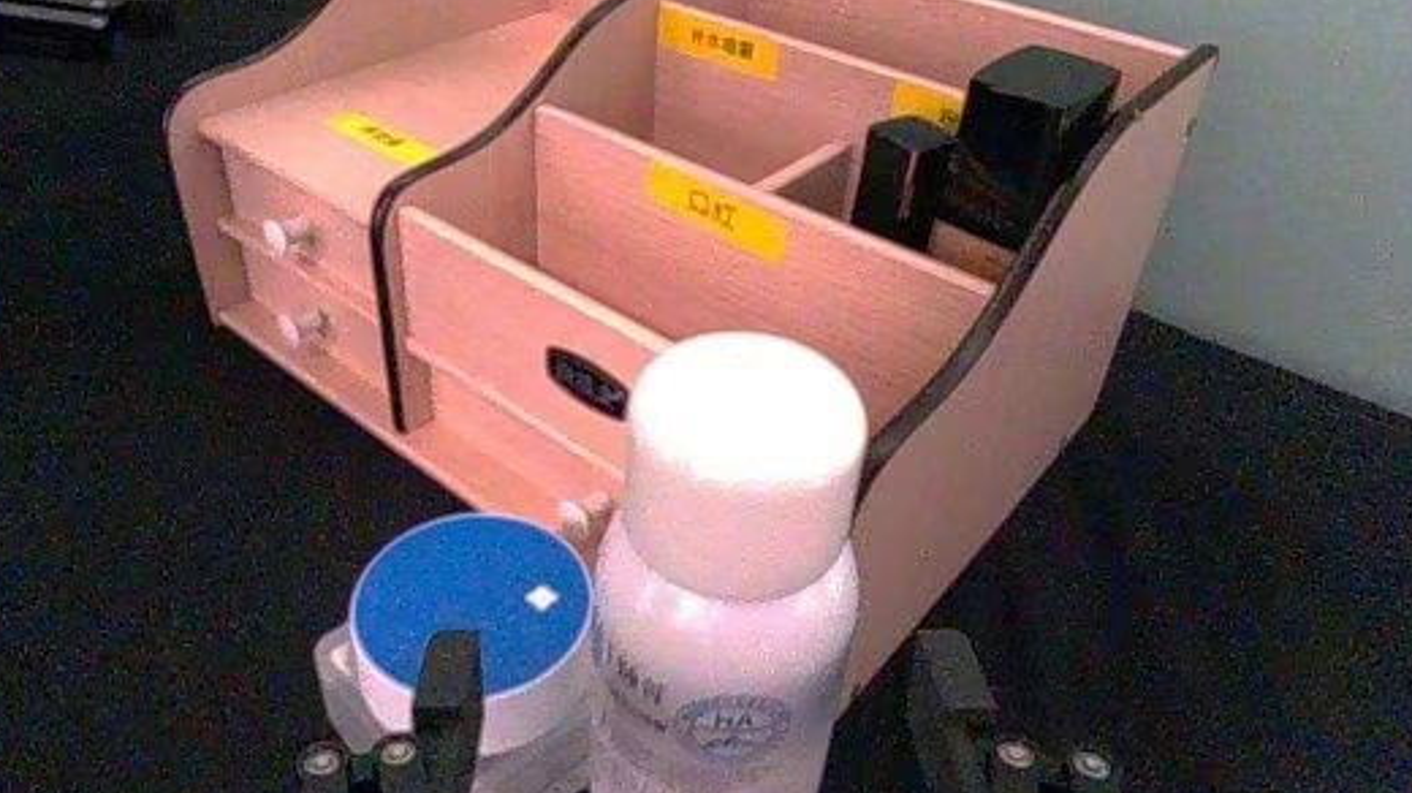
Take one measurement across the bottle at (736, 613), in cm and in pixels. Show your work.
Real size ≈ 4.1 cm
Edges: (599, 607), (857, 619)
Size in pixels = √((857 − 599)² + (619 − 607)²) = 258 px
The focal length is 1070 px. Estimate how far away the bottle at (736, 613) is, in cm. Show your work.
Depth = focal length × real size / size in pixels = 1070 × 4.1 / 258 = 17.0 cm
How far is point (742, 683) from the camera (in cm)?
16.0
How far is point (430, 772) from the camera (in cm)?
13.6
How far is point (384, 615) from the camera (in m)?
0.235
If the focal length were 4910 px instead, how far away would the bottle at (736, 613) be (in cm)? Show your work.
Depth = focal length × real size / size in pixels = 4910 × 4.1 / 258 = 78.0 cm
